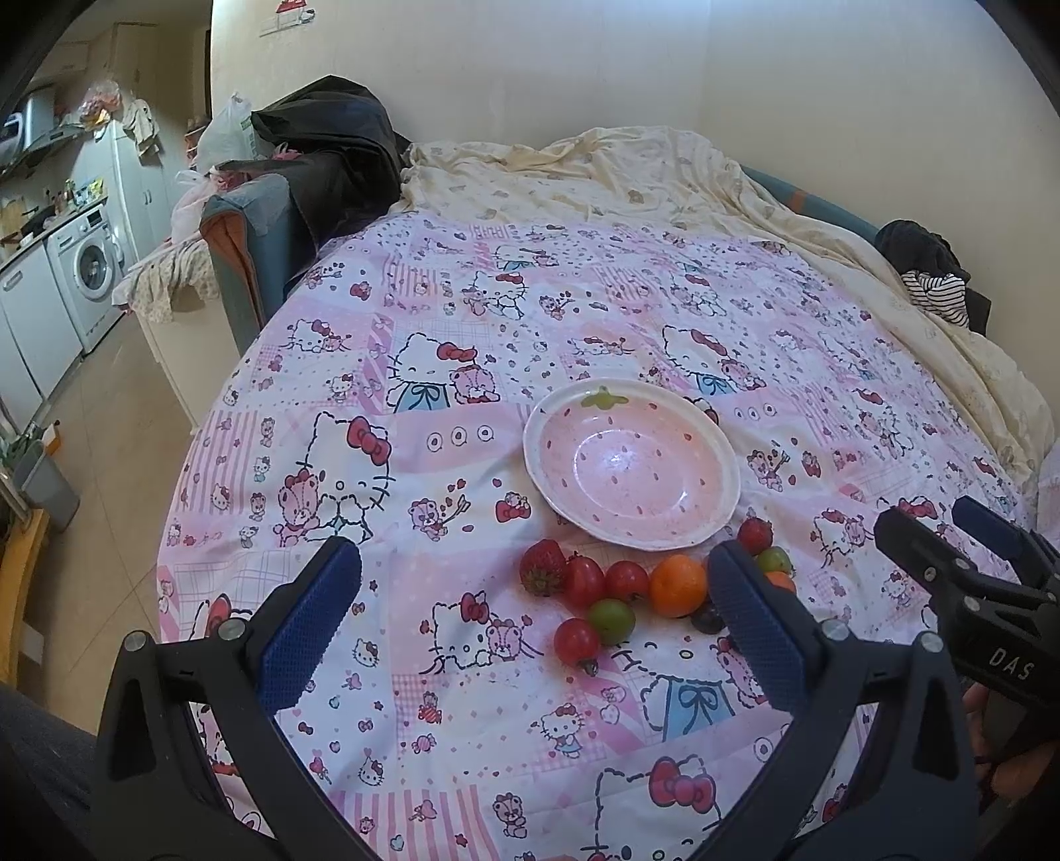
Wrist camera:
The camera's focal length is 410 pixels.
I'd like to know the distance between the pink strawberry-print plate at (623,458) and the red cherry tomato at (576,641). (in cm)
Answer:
Roughly 19.0 cm
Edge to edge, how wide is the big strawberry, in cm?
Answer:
Roughly 3.0 cm
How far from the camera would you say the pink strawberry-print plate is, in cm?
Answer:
Roughly 37.0 cm
